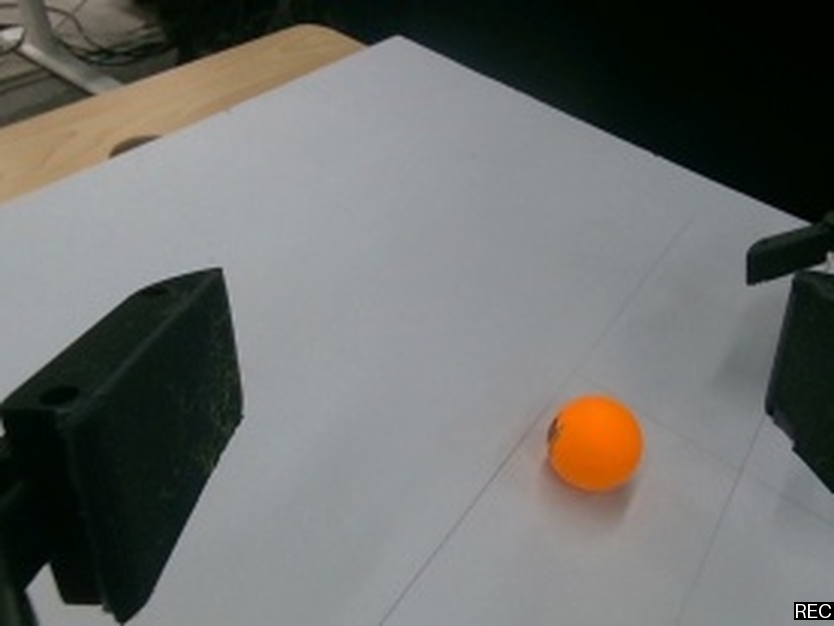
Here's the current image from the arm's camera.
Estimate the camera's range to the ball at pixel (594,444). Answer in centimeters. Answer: 26.3
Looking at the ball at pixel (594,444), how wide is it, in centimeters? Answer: 3.8
